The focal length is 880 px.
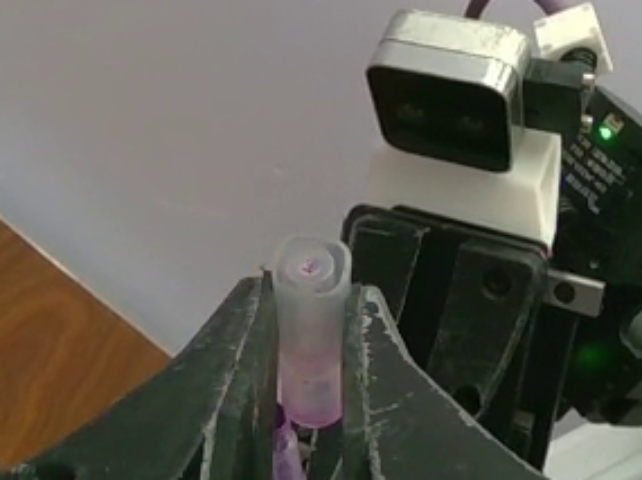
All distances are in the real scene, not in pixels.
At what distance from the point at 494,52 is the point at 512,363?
86mm

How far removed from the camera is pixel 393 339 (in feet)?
0.397

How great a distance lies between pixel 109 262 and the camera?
812 millimetres

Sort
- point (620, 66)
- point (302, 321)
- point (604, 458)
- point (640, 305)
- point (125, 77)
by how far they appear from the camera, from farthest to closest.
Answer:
point (125, 77) → point (620, 66) → point (604, 458) → point (640, 305) → point (302, 321)

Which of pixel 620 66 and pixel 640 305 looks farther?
pixel 620 66

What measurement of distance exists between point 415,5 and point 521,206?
0.482 meters

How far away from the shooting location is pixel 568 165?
30.7 cm

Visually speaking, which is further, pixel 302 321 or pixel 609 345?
pixel 609 345

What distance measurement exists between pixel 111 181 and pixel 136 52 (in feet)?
0.386

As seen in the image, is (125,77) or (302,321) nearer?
(302,321)

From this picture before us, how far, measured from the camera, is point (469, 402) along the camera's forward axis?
0.236m

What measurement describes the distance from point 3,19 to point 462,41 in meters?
0.629

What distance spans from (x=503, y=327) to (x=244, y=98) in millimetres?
544

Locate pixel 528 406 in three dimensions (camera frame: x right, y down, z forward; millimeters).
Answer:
(62, 49, 265)

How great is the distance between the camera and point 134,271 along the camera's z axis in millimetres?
810

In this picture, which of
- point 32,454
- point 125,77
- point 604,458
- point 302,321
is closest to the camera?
point 302,321

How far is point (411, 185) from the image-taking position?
0.265 meters

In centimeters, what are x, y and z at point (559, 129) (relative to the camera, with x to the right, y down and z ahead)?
(6.9, -3.2, 24.8)

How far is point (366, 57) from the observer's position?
720 millimetres

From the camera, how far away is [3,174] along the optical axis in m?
0.804

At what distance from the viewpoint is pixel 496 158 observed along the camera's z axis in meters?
0.250

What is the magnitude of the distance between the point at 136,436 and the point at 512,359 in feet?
0.566

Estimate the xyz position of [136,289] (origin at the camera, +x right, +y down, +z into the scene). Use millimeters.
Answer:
(-167, 44, 815)
